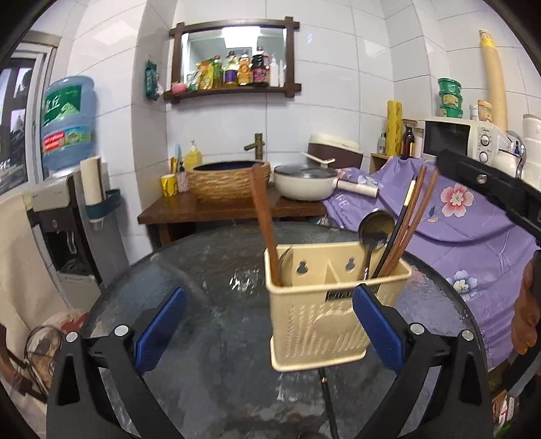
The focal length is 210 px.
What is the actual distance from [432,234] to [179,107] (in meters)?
1.404

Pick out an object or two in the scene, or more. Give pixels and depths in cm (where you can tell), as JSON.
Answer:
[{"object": "round glass table", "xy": [210, 270]}, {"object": "microwave", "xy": [456, 138]}, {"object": "water dispenser", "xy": [68, 216]}, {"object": "single black chopstick", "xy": [329, 402]}, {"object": "beige two-compartment utensil holder", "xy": [333, 304], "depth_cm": 17.0}, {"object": "wooden-handled utensil", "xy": [264, 223], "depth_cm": 19.9}]

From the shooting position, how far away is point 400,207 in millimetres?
744

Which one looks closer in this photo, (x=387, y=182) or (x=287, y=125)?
(x=387, y=182)

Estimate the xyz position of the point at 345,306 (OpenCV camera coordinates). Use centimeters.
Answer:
(6.9, 7.3, 17.3)

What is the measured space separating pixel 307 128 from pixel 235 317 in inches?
44.23

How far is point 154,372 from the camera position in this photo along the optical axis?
0.671ft

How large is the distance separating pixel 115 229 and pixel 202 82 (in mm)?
874

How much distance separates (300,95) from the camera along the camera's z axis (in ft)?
3.391

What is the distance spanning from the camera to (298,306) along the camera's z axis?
0.168 m

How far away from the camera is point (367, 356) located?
23.4cm

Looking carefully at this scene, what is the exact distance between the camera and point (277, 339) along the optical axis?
0.196 metres

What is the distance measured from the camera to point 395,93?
39.90 inches

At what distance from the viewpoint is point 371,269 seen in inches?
9.02

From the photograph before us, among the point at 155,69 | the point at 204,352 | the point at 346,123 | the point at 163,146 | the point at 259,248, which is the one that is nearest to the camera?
the point at 204,352

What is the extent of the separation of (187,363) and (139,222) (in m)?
0.725

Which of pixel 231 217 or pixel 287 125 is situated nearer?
pixel 231 217

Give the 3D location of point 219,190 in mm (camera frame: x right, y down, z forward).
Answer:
(-200, -144, 794)
